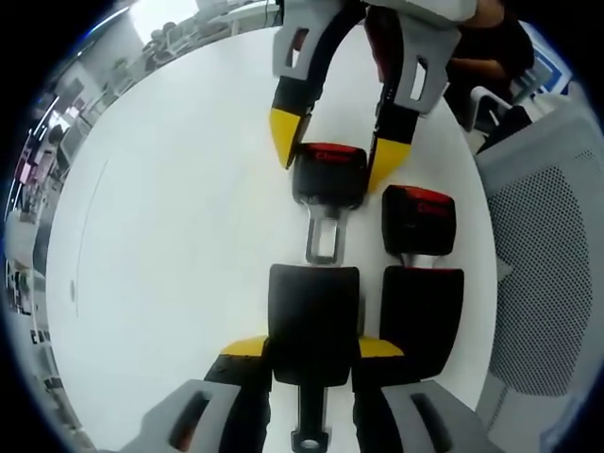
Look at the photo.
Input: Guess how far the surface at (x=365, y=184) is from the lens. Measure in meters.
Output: 0.128 meters
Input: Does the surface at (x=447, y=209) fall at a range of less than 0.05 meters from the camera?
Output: no
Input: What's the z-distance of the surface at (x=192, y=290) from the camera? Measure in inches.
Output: 5.0 inches
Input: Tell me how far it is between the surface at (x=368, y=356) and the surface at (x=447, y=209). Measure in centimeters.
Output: 10.2 centimeters
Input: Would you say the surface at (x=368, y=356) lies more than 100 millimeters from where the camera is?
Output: no
